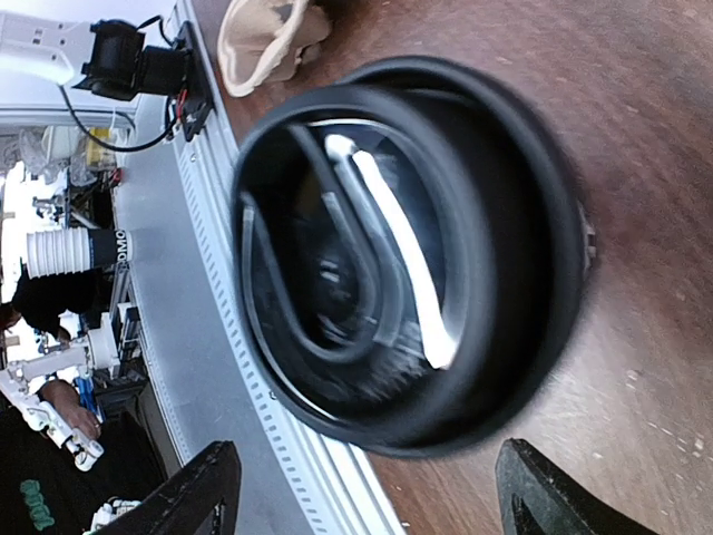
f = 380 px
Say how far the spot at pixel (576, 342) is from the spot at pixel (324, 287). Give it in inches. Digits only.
5.2
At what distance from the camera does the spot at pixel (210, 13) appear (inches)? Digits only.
14.8
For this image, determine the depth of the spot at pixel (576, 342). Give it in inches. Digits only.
5.8
